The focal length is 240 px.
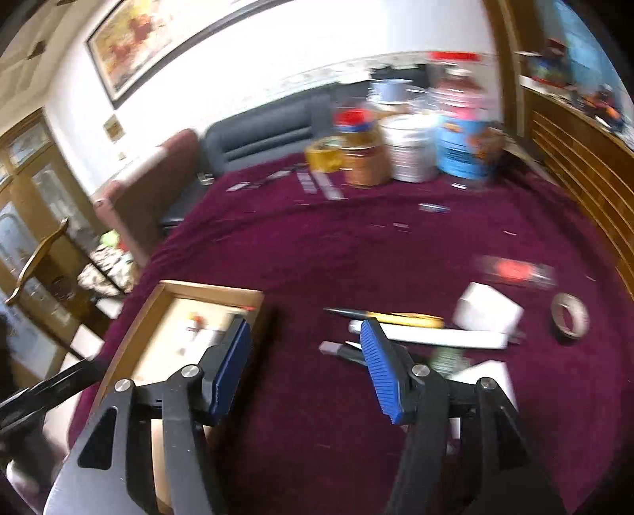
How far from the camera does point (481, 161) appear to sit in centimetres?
28.2

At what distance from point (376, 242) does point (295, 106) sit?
128.5cm

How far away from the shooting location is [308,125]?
4.193 feet

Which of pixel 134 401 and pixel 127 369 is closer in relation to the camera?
pixel 134 401

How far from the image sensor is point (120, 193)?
3.416 ft

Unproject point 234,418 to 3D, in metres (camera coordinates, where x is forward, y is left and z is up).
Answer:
(0.207, 0.072, -0.165)

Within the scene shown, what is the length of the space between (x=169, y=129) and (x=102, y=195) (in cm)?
99.6

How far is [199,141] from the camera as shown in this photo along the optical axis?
1617 mm

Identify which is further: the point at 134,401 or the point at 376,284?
the point at 376,284

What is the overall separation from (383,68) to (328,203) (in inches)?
51.84

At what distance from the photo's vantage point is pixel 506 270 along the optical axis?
0.210 m

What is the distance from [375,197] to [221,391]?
38.0 cm

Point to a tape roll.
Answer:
(571, 317)

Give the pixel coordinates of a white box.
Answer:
[487, 311]

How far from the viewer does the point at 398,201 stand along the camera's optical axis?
1.190ft

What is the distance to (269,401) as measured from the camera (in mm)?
215

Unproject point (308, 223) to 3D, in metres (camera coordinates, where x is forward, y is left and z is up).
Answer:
(0.399, -0.007, 0.061)

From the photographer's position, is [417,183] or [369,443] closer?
[369,443]

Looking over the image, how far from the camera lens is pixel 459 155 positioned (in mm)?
298

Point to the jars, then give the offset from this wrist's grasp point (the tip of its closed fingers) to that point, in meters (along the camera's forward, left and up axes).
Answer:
(412,147), offset (0.213, -0.177, 0.222)
